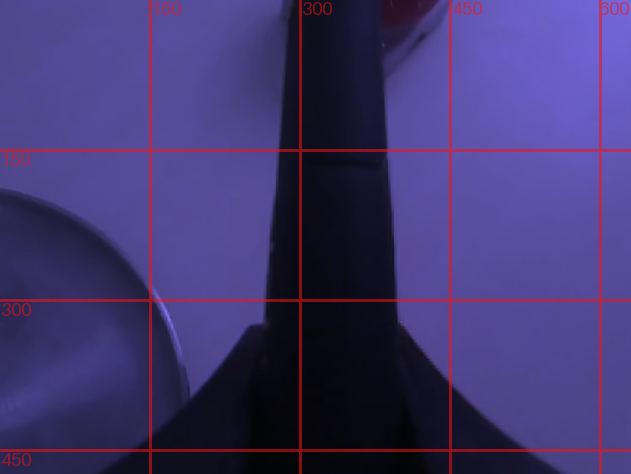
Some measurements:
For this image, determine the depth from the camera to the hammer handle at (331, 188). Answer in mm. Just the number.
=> 93
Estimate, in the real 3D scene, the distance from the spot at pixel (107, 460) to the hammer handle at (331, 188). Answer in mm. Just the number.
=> 238
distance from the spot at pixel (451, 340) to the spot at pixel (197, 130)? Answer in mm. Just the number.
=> 190
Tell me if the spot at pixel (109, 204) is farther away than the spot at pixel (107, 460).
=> Yes
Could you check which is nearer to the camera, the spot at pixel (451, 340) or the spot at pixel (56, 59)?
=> spot at pixel (451, 340)
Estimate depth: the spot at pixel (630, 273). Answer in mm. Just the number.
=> 333
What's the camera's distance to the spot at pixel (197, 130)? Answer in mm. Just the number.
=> 350
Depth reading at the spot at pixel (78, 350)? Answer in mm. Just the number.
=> 295
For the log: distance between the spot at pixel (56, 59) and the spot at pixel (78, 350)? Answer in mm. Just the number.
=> 185
